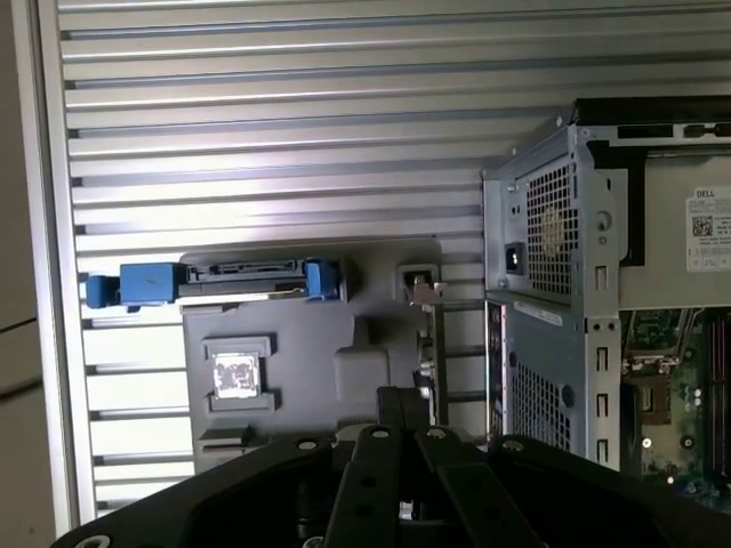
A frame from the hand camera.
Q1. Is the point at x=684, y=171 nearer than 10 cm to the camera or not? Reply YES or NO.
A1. NO

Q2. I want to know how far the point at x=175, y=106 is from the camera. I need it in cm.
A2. 37.1 cm, roughly.

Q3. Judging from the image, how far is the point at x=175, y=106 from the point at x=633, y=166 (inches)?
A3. 13.3 in

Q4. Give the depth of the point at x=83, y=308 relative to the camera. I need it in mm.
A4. Its depth is about 378 mm.

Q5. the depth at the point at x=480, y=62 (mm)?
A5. Depth: 371 mm.

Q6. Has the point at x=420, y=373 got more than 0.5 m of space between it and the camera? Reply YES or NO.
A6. NO

